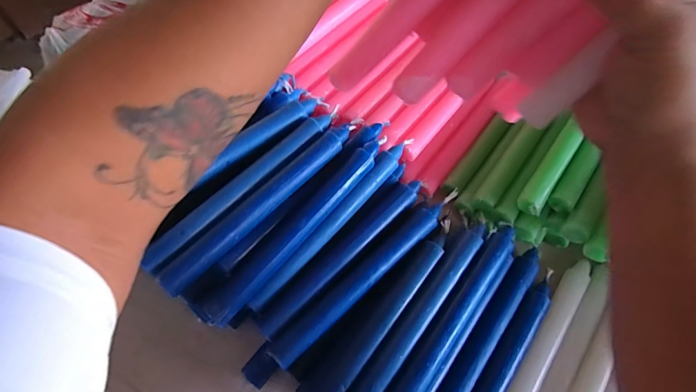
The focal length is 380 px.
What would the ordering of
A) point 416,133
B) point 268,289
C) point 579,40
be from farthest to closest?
point 416,133 > point 268,289 > point 579,40

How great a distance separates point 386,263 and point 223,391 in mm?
176

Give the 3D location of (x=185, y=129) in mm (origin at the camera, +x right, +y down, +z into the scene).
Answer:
(-78, -32, 185)

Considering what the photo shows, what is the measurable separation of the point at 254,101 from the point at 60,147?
0.294 feet

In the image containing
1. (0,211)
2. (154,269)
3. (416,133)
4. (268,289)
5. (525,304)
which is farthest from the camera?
(416,133)

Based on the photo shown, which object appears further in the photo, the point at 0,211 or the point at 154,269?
the point at 154,269

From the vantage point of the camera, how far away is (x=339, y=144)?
35.7cm

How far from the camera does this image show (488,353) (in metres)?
0.33

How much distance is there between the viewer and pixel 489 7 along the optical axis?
213mm

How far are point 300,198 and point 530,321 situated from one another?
0.24m

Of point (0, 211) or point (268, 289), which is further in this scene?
point (268, 289)

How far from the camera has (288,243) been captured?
32.2 cm

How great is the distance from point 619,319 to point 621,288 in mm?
18

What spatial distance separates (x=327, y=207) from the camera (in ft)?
1.11

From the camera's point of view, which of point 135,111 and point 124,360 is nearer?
point 135,111

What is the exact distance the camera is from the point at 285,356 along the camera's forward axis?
30.4cm

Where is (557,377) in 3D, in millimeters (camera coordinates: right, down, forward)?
(180, 156, 330)

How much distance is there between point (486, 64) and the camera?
23.0 cm

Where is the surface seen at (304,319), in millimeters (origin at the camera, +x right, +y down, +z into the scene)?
(-36, 102, 318)

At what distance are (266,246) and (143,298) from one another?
11.6cm

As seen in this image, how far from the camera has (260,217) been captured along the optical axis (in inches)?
12.68

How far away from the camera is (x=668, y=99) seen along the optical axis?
0.588 feet

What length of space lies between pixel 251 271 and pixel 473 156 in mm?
270
